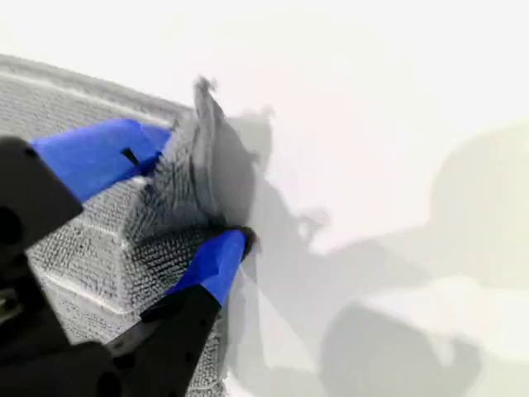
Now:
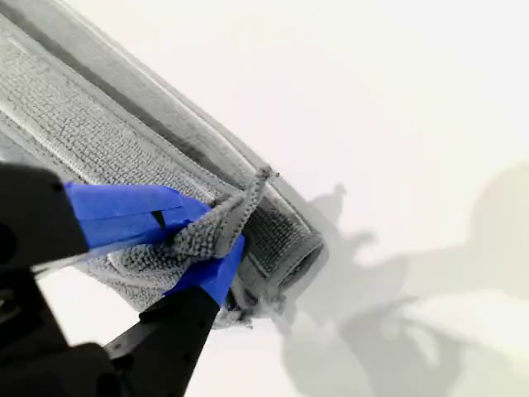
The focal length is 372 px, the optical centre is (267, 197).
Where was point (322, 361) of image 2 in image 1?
out of view
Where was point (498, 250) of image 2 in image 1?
[495, 368]
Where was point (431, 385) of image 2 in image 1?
out of view
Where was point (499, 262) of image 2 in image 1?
[498, 379]
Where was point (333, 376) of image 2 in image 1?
out of view
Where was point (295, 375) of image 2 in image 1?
out of view
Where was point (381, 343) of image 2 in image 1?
out of view
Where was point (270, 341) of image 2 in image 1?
out of view
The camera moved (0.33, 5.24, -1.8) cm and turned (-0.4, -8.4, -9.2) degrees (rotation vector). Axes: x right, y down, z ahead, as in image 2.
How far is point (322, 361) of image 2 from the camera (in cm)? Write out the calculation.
In image 1: out of view, so can't triangulate
Estimated depth ≈ 17.6 cm
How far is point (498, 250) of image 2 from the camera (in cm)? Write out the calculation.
In image 1: (495, 368)
Lens distortion: small
Corrected for the turn = (495, 368) rotated by (0.4, 8.4, 9.2) degrees = (542, 425)
Parallax in y = 425 − 250 = 175 px
Pixels from centre = 425 − 197 = 228 px
Depth = (focal length × move down − pixels from centre × move ahead) / parallax = (372 × 5.24 − 228 × (-1.8)) / 175 = (1949.28 − (-410.4)) / 175 = 2359.68 / 175 = 13.5 cm
